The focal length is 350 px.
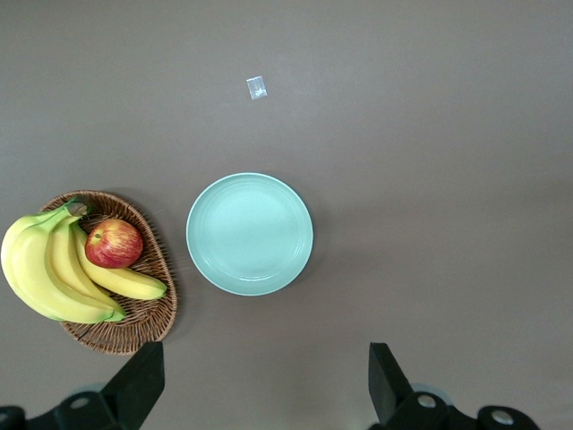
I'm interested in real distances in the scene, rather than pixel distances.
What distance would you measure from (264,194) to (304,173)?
72 mm

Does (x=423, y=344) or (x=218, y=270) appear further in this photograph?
(x=423, y=344)

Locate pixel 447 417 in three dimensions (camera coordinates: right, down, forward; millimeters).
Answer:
(45, 56, 97)

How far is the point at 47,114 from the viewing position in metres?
0.53

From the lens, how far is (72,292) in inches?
19.43

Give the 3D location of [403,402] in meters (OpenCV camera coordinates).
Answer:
(0.036, 0.058, 0.109)

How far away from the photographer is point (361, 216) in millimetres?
559

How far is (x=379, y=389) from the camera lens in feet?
0.44

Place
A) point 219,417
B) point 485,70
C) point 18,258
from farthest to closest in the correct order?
point 219,417 > point 485,70 > point 18,258

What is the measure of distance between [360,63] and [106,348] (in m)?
0.61

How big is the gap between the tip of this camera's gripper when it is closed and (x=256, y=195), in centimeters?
40.0

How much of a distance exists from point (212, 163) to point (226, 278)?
0.19 meters

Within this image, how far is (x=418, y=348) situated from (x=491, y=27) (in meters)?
0.52

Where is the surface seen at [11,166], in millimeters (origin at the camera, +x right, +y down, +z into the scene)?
(-441, -84, 546)

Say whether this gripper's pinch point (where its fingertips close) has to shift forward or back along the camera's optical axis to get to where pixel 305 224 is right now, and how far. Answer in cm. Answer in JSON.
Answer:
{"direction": "forward", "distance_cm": 38.0}

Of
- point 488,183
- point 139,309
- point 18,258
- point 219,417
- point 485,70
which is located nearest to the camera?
point 18,258

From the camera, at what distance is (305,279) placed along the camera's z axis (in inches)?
22.87

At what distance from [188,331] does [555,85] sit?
2.309 ft

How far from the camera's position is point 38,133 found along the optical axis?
0.54 metres

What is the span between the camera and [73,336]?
1.865 ft

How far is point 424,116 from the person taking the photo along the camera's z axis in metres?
0.53

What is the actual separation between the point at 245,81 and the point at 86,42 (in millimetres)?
242

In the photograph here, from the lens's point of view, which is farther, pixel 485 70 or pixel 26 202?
pixel 26 202

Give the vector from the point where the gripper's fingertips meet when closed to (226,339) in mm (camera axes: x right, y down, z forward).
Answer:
(-100, 147, 440)

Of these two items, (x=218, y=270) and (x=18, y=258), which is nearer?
(x=18, y=258)

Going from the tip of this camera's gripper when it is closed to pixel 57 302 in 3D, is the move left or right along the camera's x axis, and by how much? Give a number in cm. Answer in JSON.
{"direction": "left", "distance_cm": 30.9}

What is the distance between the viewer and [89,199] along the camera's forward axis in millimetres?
520
